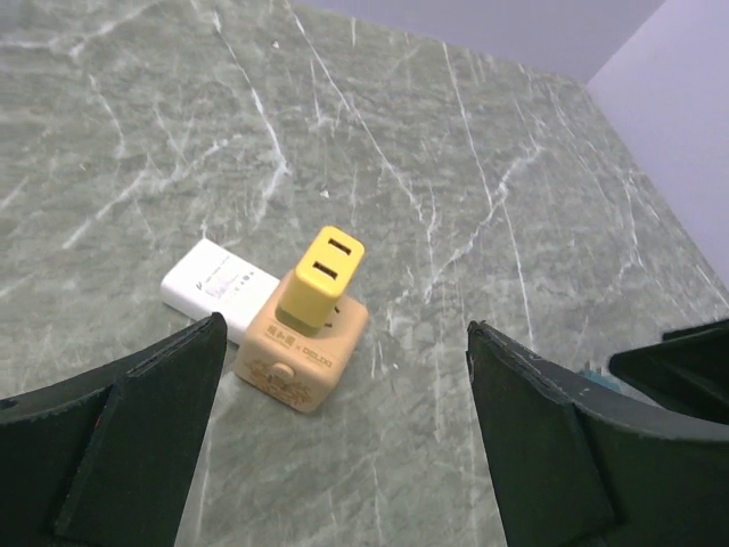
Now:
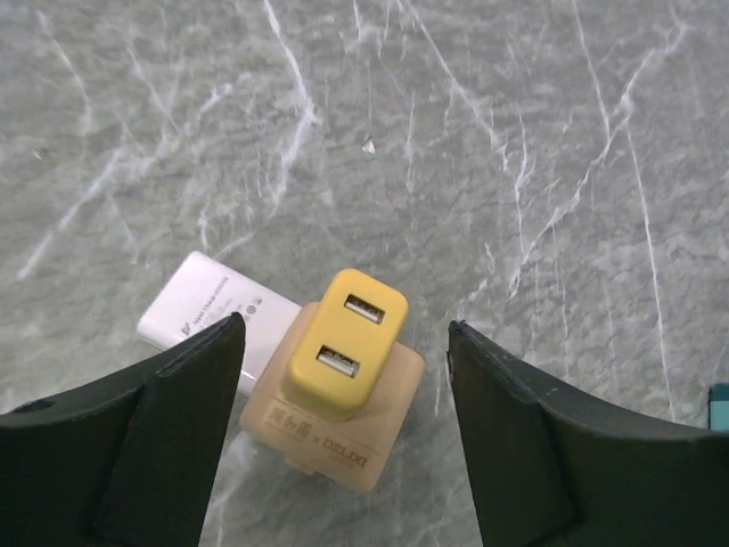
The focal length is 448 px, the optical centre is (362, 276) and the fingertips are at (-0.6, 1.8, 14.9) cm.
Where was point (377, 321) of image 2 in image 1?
[347, 255]
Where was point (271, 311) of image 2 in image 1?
[259, 281]
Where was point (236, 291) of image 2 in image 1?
[235, 264]
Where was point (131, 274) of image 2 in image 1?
[149, 255]
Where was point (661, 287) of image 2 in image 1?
[530, 309]
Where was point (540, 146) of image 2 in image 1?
[444, 208]
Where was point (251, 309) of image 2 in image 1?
[246, 277]
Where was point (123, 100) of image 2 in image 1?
[148, 140]
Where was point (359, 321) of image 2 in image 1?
[337, 253]
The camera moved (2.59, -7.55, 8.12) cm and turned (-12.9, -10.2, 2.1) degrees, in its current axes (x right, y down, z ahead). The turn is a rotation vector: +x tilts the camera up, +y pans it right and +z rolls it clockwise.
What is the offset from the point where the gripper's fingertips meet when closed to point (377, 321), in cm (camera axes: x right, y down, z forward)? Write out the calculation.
Match in image 1: (347, 255)
Lens distortion: small
Without the rotation = (347, 255) rotated by (12.9, 10.2, -2.1) degrees = (426, 149)
Disparity in y = 149 - 321 = -172 px
Pixels from centre = 149 - 276 = -127 px
Depth = (focal length · move down - pixels from centre · move ahead) / disparity = (448 · (-7.55) - (-127) · 8.12) / (-172) = (-3382.4 - (-1031.24)) / (-172) = -2351.16 / (-172) = 13.7 cm
Right of the camera = (x - centre x) · depth / focal length = (377 - 362) · 13.7 / 448 = 0.5 cm
Down from the camera = (y - centre y) · depth / focal length = (321 - 276) · 13.7 / 448 = 1.4 cm
From the fingertips = (right, down, depth) - fingertips = (0.5, 1.4, 13.7) - (-0.6, 1.8, 14.9) = (1.1, -0.4, -1.2) cm
Between the fingers? maybe
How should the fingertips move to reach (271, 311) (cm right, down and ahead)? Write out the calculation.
Match in image 1: (259, 281)
Lens distortion: small
Without the rotation = (259, 281) rotated by (12.9, 10.2, -2.1) degrees = (338, 182)
Disparity in y = 182 - 311 = -129 px
Pixels from centre = 182 - 276 = -94 px
Depth = (focal length · move down - pixels from centre · move ahead) / disparity = (448 · (-7.55) - (-94) · 8.12) / (-129) = (-3382.4 - (-763.28)) / (-129) = -2619.12 / (-129) = 20.3 cm
Right of the camera = (x - centre x) · depth / focal length = (271 - 362) · 20.3 / 448 = -4.1 cm
Down from the camera = (y - centre y) · depth / focal length = (311 - 276) · 20.3 / 448 = 1.6 cm
From the fingertips = (right, down, depth) - fingertips = (-4.1, 1.6, 20.3) - (-0.6, 1.8, 14.9) = (-3.5, -0.2, 5.4) cm
Between the fingers? no
